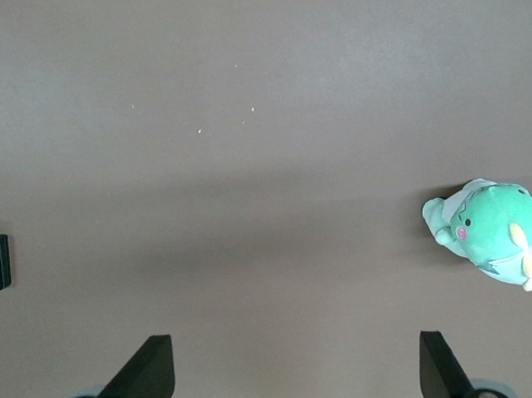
The along-axis distance from the fingertips to the green plush toy works out to 27.5 centimetres.
For alignment with the green plush toy, the direction of travel is right.
